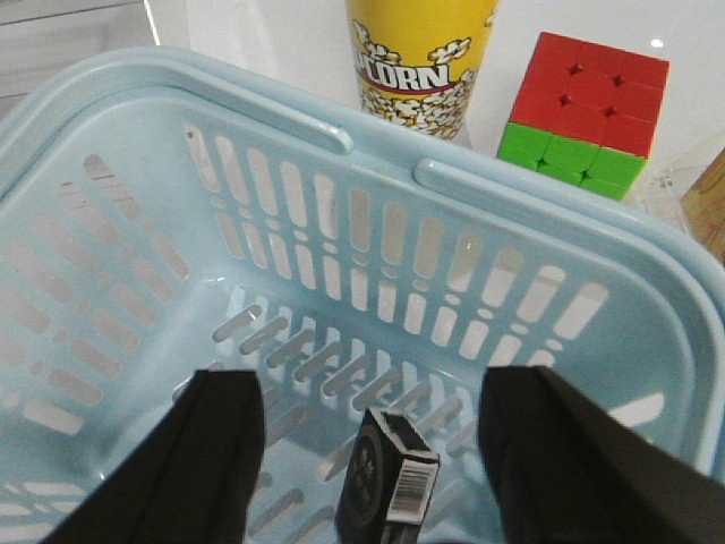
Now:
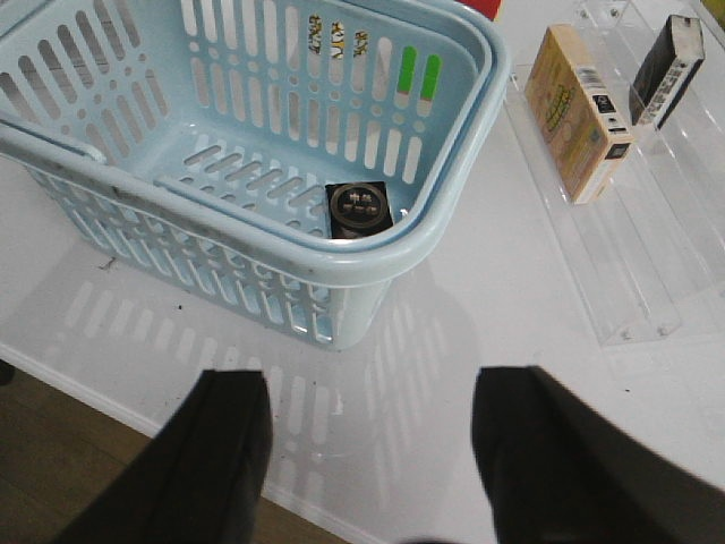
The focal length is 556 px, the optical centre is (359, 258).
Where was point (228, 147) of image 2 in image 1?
[270, 309]
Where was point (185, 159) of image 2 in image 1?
[213, 331]
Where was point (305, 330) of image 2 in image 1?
out of view
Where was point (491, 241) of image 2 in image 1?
hidden
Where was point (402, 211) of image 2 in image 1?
hidden
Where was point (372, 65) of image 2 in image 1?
[486, 270]
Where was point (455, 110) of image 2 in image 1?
[631, 364]
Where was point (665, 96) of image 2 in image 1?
out of view
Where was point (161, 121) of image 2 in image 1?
[179, 285]
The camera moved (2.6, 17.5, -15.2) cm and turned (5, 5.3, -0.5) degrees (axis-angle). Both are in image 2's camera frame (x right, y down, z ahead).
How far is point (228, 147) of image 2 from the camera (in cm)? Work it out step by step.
In image 1: (270, 309)
Lens distortion: small
With the camera's turn undone = (270, 309) rotated by (-5, -5.3, 0.5) degrees = (214, 359)
Disparity in y = 359 − 147 = 212 px
Pixels from centre = 359 − 258 = 101 px
Depth = (focal length × move down − pixels from centre × move ahead) / disparity = (556 × 17.5 − 101 × (-15.2)) / 212 = (9730 − (-1535.2)) / 212 = 11265.2 / 212 = 53.1 cm
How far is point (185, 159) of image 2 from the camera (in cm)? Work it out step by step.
In image 1: (213, 331)
Lens distortion: small
With the camera's turn undone = (213, 331) rotated by (-5, -5.3, 0.5) degrees = (153, 382)
Disparity in y = 382 − 159 = 223 px
Pixels from centre = 382 − 258 = 124 px
Depth = (focal length × move down − pixels from centre × move ahead) / disparity = (556 × 17.5 − 124 × (-15.2)) / 223 = (9730 − (-1884.8)) / 223 = 11614.8 / 223 = 52.1 cm
